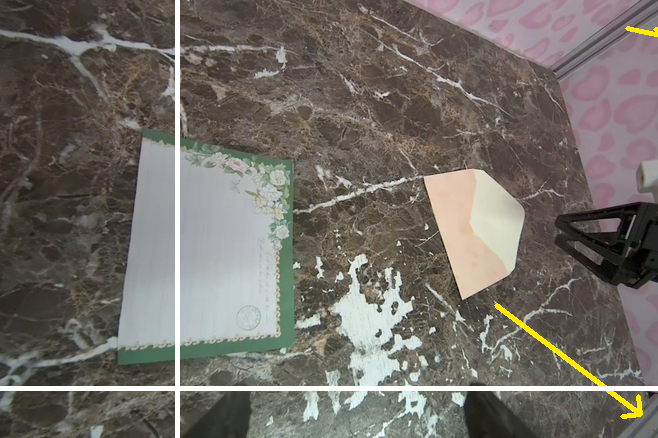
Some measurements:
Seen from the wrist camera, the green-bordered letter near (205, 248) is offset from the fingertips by 12.4 centimeters to the left.
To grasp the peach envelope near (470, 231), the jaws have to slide right.
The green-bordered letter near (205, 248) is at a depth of 23.0 centimeters.
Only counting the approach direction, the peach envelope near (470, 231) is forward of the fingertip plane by 29.1 centimeters.
